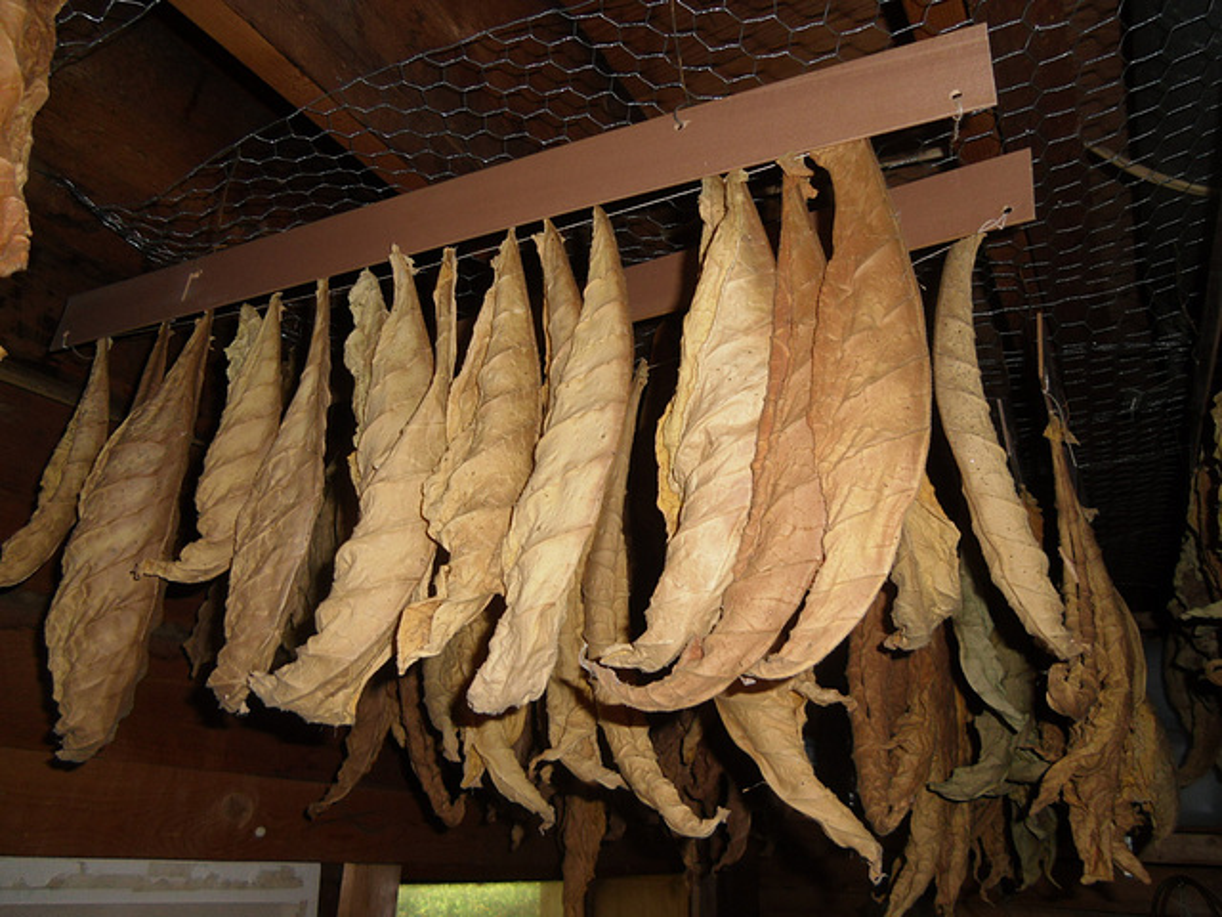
### Work out which of the dried tobacco leaf at column 774, row 490 and the wooden plank at column 566, row 180 is closer to the camera.
That would be the dried tobacco leaf.

### Set the gripper width for the wooden plank at column 566, row 180: how wide is it (metres)? Roughly is fine.
Somewhere near 0.07 metres.

